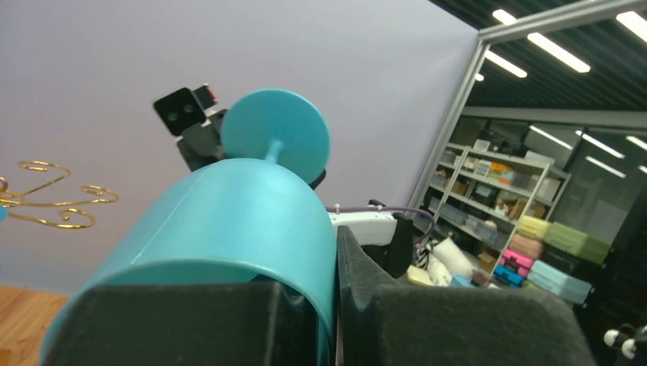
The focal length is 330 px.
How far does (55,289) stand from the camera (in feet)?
2.487

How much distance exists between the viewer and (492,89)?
443.8 cm

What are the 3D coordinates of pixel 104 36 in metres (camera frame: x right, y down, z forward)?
(-0.461, -0.307, 0.665)

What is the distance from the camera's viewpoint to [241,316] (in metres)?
0.032

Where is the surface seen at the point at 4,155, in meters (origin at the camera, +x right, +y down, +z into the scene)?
(-0.670, -0.063, 0.673)

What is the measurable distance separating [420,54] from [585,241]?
333.6cm

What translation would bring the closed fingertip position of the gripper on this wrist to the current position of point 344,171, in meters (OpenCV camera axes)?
(0.041, -0.059, 0.721)

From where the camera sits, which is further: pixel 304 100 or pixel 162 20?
pixel 162 20

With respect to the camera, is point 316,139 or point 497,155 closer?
point 316,139

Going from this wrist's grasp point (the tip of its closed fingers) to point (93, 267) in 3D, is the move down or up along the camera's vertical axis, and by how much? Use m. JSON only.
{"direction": "down", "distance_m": 0.173}

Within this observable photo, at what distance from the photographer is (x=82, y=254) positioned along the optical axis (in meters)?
0.756

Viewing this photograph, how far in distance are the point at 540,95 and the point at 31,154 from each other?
15.621ft

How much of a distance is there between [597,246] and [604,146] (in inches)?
52.75

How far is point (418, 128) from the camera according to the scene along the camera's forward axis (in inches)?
35.19

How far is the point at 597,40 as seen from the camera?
105.82 inches

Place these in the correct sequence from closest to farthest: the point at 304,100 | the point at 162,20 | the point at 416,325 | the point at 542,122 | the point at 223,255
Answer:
the point at 416,325 → the point at 223,255 → the point at 304,100 → the point at 162,20 → the point at 542,122

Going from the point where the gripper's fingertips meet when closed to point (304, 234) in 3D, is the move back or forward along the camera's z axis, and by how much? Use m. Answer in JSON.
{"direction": "back", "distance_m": 0.053}

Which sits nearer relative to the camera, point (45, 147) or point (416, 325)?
point (416, 325)

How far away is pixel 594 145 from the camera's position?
3834mm

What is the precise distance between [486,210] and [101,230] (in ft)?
14.010

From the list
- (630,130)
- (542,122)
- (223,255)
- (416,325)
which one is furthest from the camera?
(542,122)

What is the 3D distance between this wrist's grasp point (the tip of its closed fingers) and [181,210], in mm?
72

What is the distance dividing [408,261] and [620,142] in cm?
439.9

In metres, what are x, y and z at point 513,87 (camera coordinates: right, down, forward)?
(2.320, -1.252, 4.120)

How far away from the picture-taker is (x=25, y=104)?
66.1 cm

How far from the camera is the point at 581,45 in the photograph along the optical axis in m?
2.829

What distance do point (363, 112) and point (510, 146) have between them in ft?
14.006
